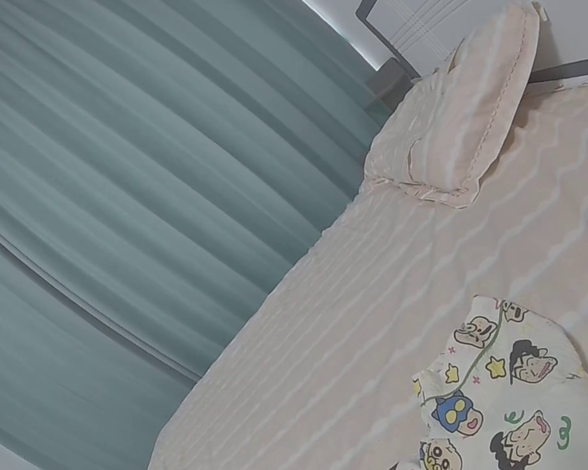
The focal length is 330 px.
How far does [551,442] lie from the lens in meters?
0.140

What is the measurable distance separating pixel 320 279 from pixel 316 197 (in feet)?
2.325

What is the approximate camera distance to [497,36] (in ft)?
1.739

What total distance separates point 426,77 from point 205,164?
0.955 m

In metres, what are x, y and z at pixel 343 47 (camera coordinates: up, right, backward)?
(0.850, 0.192, -1.439)

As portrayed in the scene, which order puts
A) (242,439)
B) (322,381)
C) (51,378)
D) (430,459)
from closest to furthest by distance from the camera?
(430,459) → (322,381) → (242,439) → (51,378)

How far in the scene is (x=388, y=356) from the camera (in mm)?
406

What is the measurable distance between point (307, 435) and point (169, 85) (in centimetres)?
148.0

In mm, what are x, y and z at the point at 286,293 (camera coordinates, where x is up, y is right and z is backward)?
(-191, -26, -1092)

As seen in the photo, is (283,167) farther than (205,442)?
Yes

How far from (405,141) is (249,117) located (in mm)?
864

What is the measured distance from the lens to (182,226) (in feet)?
5.038

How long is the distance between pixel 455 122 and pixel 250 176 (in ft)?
3.462

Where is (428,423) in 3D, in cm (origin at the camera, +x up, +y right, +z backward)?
(-17.1, 12.3, -25.3)

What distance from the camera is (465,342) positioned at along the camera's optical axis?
278mm

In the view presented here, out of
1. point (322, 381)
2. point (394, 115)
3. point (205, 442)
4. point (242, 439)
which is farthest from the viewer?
point (394, 115)

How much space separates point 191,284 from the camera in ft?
5.215

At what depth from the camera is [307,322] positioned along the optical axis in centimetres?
75.2

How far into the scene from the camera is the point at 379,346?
0.442 metres

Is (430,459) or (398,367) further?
(398,367)

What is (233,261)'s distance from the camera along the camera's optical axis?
157.3 cm

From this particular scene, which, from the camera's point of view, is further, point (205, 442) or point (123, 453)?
point (123, 453)

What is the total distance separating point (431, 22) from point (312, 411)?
3.180 feet
